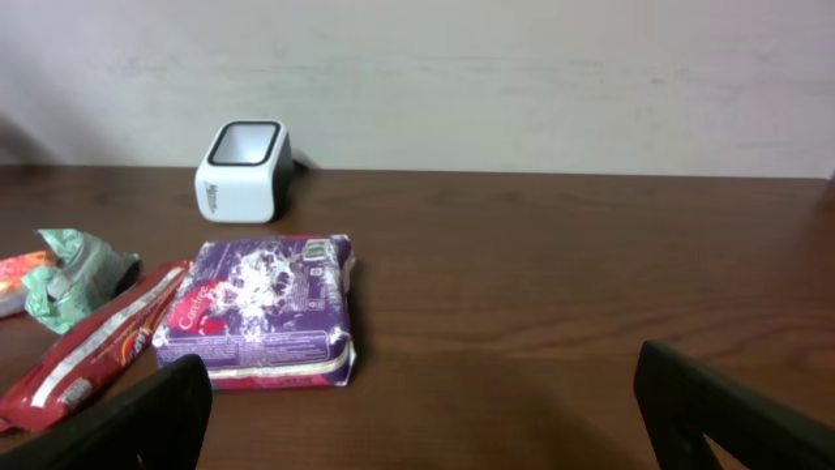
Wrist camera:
Prompt: If this picture were projected onto a screen, which side would the teal packet at pixel column 73, row 286 be on for the audience in front: left or right?
[A] left
[B] right
Response: A

Prompt: Is the red snack bar more or less of a hazard to an arm working on the right side of the view than to one on the left?
[A] more
[B] less
Response: B

Prompt: Is the red snack bar less or more of a hazard to an arm working on the left side of the view than to one on the right?
[A] less
[B] more
Response: B

